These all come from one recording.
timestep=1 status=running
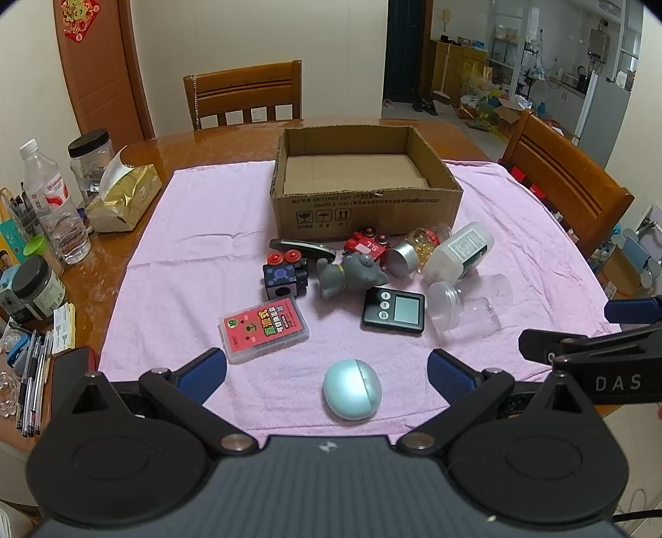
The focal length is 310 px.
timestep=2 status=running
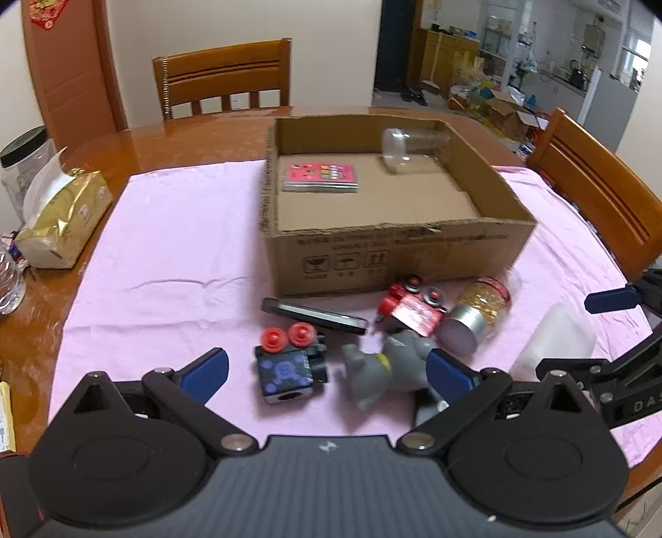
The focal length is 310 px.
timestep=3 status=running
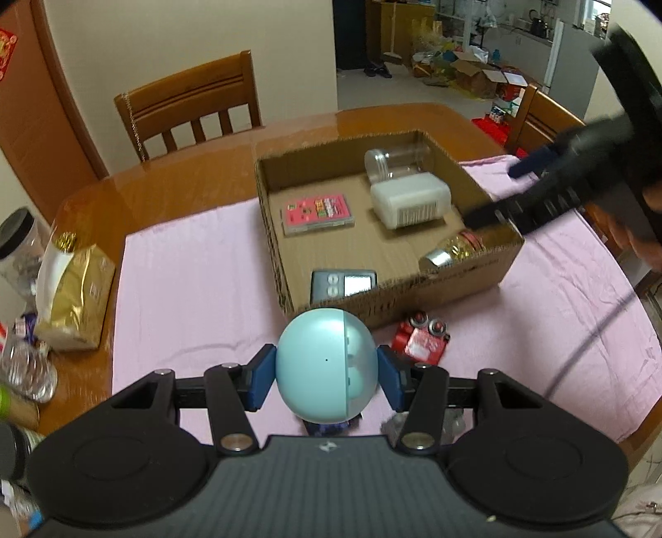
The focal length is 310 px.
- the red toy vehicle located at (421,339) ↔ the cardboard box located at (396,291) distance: 5.4 cm
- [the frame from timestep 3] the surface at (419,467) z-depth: 5.1 cm
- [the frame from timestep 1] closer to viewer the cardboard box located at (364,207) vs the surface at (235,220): The cardboard box located at (364,207)
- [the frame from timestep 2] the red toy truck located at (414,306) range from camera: 23.7 cm
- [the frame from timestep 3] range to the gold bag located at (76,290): 29.0 cm
